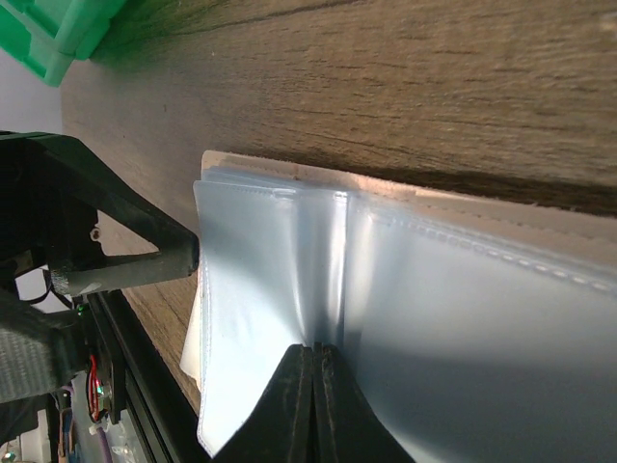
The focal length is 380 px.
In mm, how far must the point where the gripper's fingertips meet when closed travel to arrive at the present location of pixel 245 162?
70

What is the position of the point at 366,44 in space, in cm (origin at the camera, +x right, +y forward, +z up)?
(1.4, 8.4, 4.2)

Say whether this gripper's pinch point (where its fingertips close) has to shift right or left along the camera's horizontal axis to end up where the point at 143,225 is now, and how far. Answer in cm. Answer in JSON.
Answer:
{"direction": "left", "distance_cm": 6.1}

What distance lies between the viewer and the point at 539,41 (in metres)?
0.06

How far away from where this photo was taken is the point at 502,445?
0.07m

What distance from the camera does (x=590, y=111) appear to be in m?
0.05

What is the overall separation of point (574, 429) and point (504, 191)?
38mm

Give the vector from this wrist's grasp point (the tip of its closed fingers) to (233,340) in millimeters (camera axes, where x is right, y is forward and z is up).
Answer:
(-26, 30, -2)

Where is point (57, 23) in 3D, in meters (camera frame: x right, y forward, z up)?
(-0.139, 0.207, 0.116)

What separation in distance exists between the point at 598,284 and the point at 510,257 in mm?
12

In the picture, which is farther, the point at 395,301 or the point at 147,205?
the point at 147,205

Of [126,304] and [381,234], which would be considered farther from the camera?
[126,304]

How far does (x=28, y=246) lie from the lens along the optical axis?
0.509 feet

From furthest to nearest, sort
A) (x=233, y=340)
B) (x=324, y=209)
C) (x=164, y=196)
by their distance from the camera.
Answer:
(x=164, y=196) → (x=233, y=340) → (x=324, y=209)

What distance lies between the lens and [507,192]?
6.3 centimetres

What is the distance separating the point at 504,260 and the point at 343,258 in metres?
0.04

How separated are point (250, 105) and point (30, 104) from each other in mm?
573

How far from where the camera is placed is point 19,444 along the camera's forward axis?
1111mm

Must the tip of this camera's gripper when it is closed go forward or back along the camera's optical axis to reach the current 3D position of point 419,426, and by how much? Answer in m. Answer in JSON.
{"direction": "back", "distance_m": 0.017}

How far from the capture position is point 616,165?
0.169ft

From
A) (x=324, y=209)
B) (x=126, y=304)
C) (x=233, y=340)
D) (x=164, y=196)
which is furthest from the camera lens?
(x=126, y=304)

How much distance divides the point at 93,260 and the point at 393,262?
0.14 metres

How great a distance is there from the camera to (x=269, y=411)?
61mm

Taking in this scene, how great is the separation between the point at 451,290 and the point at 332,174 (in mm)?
41

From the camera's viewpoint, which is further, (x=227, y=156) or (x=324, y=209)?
(x=227, y=156)

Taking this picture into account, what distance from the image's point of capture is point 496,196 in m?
0.07

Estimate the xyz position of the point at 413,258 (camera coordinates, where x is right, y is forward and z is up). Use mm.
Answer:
(21, 74, -5)
